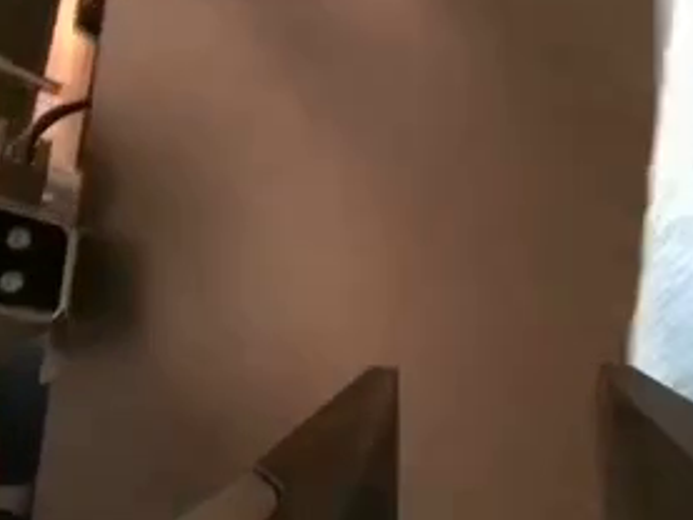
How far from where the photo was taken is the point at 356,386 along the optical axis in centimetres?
9.6

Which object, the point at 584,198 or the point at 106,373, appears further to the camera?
the point at 106,373

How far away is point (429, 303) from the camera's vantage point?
209 millimetres

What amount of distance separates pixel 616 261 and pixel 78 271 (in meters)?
0.242

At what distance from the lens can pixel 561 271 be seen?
0.184 metres

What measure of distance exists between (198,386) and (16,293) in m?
0.103

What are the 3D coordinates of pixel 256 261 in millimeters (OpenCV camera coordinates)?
(-28, 0, 265)

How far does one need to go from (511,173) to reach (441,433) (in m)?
0.067

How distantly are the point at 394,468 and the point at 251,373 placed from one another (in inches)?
6.43

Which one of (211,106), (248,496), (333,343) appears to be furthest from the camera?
(211,106)

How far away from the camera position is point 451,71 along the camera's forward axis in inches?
8.95

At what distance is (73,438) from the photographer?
31.2cm

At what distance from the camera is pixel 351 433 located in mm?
81

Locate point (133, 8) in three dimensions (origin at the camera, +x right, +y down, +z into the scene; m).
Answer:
(-0.096, -0.114, 0.376)

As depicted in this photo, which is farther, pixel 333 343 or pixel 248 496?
pixel 333 343

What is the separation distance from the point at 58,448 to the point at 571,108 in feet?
0.766

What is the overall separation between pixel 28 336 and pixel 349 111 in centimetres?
19.0

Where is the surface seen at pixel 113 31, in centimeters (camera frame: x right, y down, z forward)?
(-10.7, -10.6, 38.5)

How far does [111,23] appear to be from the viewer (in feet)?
1.279

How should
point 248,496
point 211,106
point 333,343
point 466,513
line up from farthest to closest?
point 211,106
point 333,343
point 466,513
point 248,496

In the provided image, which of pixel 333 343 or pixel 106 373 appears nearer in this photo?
pixel 333 343

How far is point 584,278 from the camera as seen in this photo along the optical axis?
18.0 centimetres

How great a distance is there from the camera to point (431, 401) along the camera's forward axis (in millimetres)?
200
